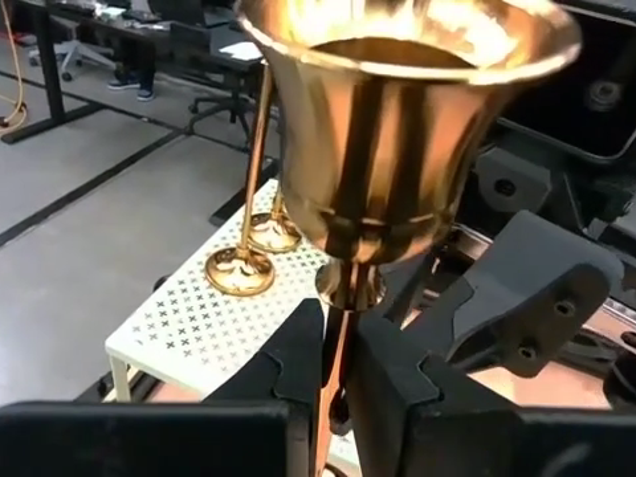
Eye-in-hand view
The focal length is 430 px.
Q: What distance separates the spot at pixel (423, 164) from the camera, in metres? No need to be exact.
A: 0.07 metres
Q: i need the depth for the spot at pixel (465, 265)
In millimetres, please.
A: 165 millimetres
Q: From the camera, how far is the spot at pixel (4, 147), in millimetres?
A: 2217 millimetres
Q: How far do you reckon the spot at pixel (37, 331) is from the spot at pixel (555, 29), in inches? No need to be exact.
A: 66 inches
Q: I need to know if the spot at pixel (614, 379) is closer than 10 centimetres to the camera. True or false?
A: false
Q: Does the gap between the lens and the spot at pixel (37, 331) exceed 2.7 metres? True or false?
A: false
